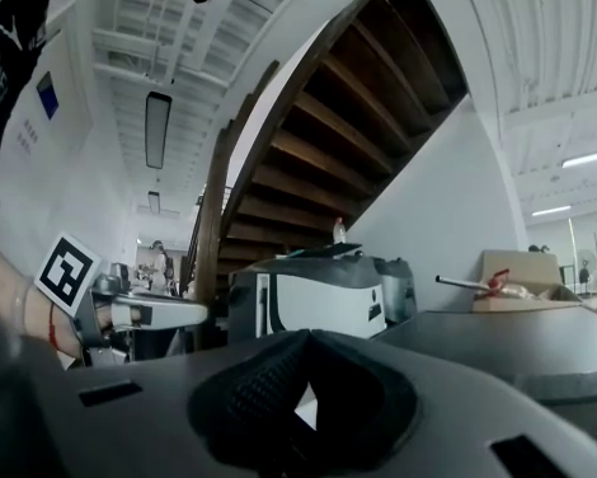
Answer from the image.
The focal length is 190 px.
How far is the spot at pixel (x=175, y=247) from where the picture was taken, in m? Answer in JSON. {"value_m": 4.82}
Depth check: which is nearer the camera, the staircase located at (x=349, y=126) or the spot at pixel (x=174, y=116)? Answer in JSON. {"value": "staircase located at (x=349, y=126)"}
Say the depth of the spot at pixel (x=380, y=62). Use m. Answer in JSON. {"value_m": 0.89}
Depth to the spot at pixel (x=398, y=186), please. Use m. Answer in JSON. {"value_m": 1.68}
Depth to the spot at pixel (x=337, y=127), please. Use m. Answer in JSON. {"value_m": 1.16}
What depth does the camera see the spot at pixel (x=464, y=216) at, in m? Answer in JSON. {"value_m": 1.24}
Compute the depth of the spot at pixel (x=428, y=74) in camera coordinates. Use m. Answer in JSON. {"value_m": 0.99}
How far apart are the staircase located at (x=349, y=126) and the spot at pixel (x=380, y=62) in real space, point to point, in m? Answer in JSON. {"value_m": 0.49}
